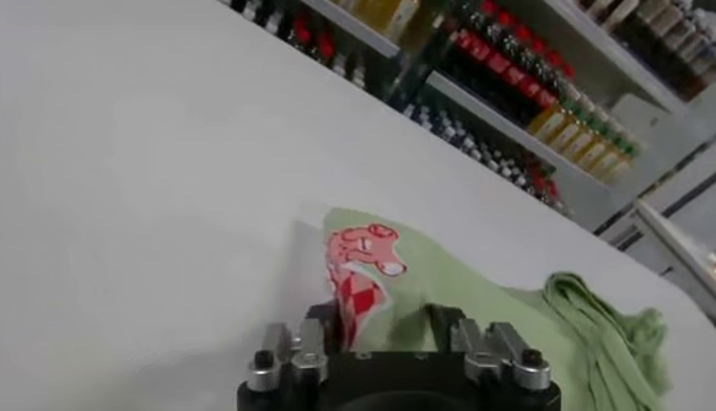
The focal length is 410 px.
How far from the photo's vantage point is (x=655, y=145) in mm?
1428

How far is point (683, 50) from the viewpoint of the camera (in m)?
1.244

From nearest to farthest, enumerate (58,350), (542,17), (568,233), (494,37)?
(58,350) → (568,233) → (494,37) → (542,17)

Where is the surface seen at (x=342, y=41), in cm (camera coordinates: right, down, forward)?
(-5.2, -53.4, 133.2)

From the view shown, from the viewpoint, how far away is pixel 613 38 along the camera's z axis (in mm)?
1205

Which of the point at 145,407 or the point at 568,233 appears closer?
the point at 145,407

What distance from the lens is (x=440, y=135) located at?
1.333 m

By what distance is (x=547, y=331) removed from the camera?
339mm

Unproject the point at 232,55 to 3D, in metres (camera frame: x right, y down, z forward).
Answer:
(-0.116, -0.138, 0.379)

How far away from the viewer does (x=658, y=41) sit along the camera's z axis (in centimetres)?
122.8

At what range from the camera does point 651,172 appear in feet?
4.586

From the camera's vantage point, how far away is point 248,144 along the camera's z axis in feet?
0.984

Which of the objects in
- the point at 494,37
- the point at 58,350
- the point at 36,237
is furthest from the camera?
the point at 494,37

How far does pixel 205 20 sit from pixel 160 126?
0.192 metres

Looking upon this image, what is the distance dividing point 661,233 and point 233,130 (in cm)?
138.9

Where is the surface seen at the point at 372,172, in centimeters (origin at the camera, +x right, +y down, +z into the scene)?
(1.4, -3.0, 37.7)

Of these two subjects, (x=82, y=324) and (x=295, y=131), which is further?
(x=295, y=131)

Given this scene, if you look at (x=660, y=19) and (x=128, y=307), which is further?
(x=660, y=19)

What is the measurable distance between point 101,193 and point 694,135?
1687 mm

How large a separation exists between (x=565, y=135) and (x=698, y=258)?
0.524 m

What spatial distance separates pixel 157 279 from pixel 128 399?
5.6 cm

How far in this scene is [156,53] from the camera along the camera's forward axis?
12.34 inches

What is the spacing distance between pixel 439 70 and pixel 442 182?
865 millimetres
